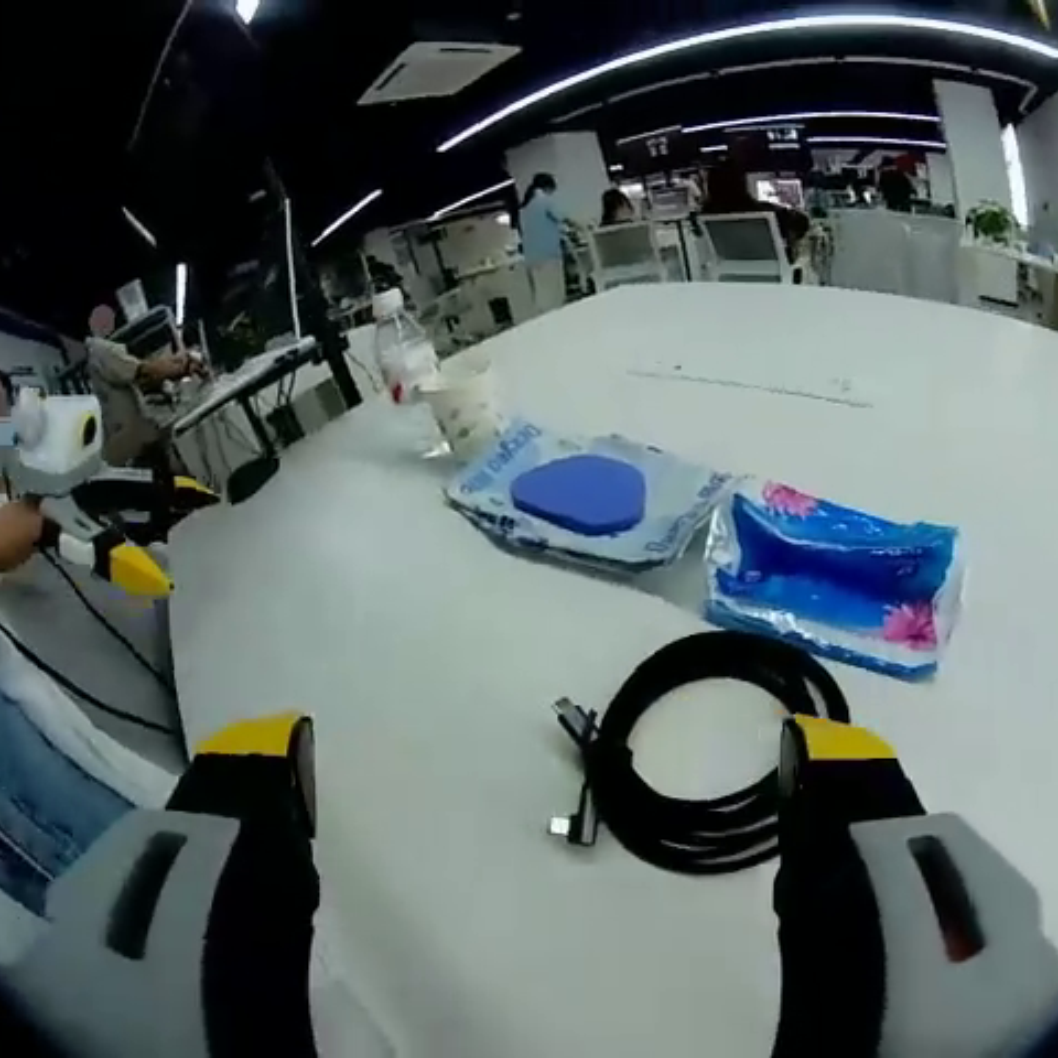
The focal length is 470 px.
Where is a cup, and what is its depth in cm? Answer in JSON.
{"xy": [461, 395], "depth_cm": 39.2}
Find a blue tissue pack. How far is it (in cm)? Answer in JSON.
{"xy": [818, 574], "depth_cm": 20.7}
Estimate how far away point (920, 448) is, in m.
0.28
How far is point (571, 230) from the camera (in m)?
3.23
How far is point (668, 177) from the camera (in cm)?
273.6
